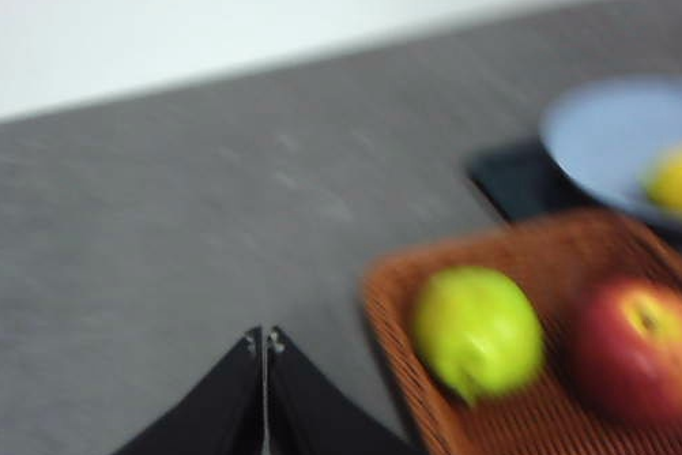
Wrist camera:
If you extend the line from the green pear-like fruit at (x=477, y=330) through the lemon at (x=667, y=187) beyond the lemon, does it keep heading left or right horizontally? right
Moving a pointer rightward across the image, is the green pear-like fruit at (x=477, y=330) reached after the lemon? no
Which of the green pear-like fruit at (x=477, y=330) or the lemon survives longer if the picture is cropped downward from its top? the green pear-like fruit
